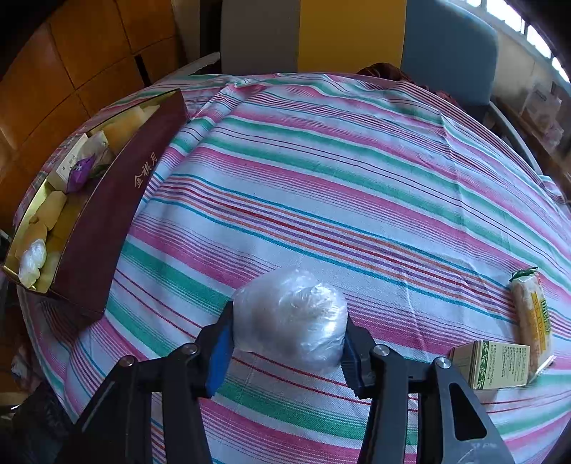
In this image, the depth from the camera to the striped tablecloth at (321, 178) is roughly 17.7 centimetres.
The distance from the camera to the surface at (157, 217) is 16.3 centimetres.
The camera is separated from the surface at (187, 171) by 18.3 centimetres.
